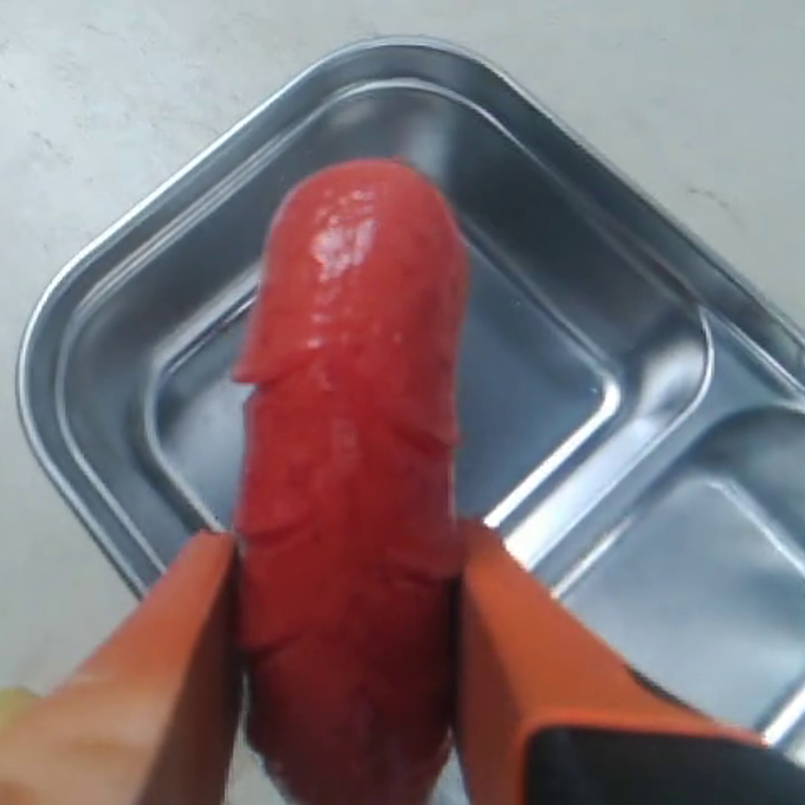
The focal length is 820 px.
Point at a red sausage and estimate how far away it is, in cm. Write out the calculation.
Position in the image: (344, 519)
Endpoints: (243, 481), (451, 482)
Size in the image = sqrt((451 - 243)^2 + (482 - 481)^2) = 208 px
Actual size ≈ 2.5 cm
Distance = focal length * actual size / size in the image = 820 * 2.5 / 208 = 9.9 cm
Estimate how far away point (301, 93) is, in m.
0.22
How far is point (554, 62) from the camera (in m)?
0.29
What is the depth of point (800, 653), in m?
0.23
